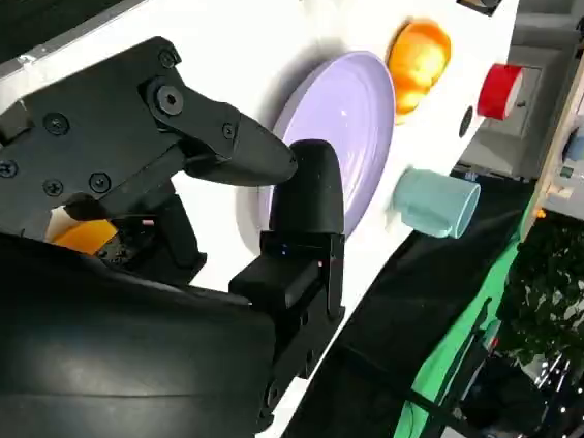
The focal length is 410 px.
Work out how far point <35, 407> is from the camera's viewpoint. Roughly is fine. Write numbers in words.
Forty-nine millimetres

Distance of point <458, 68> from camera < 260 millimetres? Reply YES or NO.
NO

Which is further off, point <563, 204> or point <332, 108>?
Point <563, 204>

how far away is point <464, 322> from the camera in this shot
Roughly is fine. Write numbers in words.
One thousand five millimetres

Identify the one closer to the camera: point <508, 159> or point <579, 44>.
Point <579, 44>

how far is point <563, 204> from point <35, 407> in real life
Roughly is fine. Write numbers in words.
Two thousand seven hundred ninety-one millimetres

